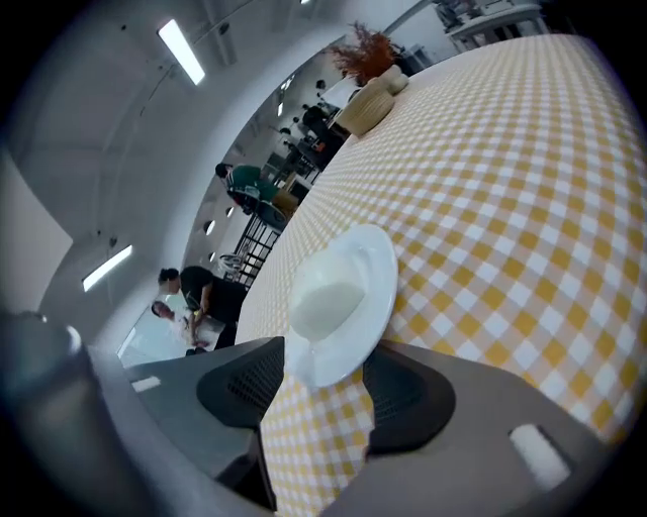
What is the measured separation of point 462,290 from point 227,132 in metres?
3.975

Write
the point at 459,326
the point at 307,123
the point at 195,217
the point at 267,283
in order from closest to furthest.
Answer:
1. the point at 459,326
2. the point at 267,283
3. the point at 307,123
4. the point at 195,217

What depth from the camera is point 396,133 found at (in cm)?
20.7

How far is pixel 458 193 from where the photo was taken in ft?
0.297

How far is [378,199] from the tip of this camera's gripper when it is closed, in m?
0.166

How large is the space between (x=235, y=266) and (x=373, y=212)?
285.9cm

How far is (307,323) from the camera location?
0.386ft

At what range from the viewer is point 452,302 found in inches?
2.82

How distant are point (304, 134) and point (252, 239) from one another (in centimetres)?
262.2

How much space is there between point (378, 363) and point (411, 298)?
0.160 ft

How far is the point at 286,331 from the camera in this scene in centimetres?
21.4

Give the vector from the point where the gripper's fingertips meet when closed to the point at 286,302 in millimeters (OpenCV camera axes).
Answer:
(-58, 18, 155)

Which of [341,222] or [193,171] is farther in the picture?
[193,171]

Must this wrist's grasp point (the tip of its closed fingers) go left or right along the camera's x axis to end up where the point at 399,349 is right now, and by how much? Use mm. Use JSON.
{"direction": "right", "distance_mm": 45}

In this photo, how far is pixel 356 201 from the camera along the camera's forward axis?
0.219m

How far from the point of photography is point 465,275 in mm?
71

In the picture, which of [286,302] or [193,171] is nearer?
[286,302]

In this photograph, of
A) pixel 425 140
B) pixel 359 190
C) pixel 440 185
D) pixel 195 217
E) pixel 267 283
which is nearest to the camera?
pixel 440 185

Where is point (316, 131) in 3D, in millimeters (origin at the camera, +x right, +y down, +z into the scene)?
(-109, -2163, 2066)

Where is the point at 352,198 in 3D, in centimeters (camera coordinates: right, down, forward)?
(4.7, -10.4, 23.5)

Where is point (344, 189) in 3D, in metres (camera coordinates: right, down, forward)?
(0.041, -0.144, 0.281)

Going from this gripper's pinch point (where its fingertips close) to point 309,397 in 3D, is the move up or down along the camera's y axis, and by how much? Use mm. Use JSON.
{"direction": "down", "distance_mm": 78}

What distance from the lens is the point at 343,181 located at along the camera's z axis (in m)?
0.306

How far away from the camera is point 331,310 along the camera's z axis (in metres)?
0.111

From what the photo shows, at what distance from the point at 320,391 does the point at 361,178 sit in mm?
298

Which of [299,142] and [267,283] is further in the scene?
[299,142]

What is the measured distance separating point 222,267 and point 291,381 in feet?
9.358
